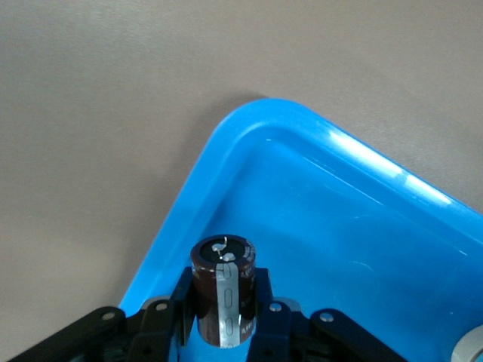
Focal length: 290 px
(1) From the middle of the image, which direction, left or right, should a sideways sweep go so that it reaches the border having never met the tray located at x=355, y=237?
Solution: Left.
(2) Does hugging the left side of the frame give more or less clearance from the tray located at x=355, y=237 than hugging the right side?
Solution: More.
